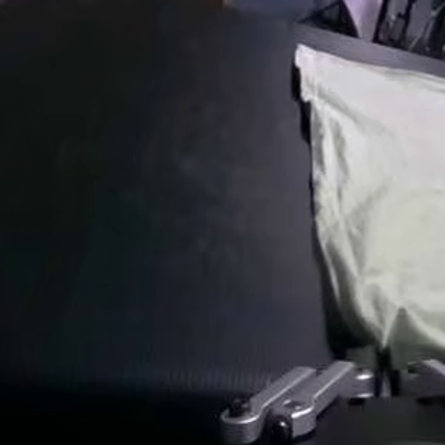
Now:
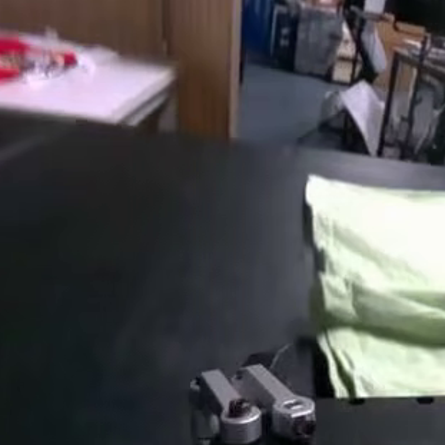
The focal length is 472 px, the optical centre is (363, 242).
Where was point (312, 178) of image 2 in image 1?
[301, 46]
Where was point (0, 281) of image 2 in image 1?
[39, 95]
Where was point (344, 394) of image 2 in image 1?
[320, 202]
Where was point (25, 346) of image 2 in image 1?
[70, 143]
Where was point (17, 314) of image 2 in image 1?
[59, 120]
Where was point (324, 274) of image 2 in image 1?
[310, 123]
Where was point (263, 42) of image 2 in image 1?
out of view
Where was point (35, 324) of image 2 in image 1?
[75, 129]
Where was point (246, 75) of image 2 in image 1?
out of view
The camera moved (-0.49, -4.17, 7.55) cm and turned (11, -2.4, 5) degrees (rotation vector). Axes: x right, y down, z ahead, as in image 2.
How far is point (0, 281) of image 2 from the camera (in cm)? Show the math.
Same point in image 1: (39, 95)
Lens distortion: too large to triangulate
Estimated depth ≈ 28.1 cm
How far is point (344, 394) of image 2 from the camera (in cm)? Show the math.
Same point in image 1: (320, 202)
Lens distortion: small
Without the rotation = (320, 202) rotated by (-11, 2.4, -5) degrees = (340, 296)
Shift in y = 296 − 394 = -98 px
Pixels from centre = 296 − 242 = 54 px
Depth = (focal length × move down − pixels from centre × move ahead) / shift = (472 × (-4.17) − 54 × 7.55) / (-98) = (-1968.24 − 407.7) / (-98) = -2375.94 / (-98) = 24.2 cm
